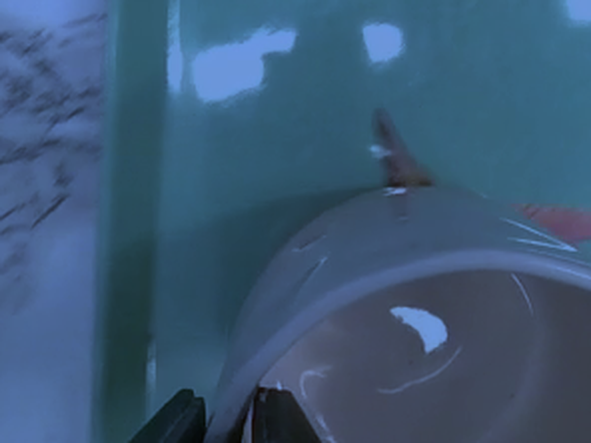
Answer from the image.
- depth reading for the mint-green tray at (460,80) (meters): 0.195
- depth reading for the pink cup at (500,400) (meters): 0.190
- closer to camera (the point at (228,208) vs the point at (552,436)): point at (552,436)
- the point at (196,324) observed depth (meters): 0.206
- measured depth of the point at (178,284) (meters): 0.204
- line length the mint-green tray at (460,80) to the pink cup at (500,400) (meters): 0.078
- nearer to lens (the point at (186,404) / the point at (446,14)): point at (186,404)
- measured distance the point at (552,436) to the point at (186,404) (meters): 0.089
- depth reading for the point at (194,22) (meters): 0.193
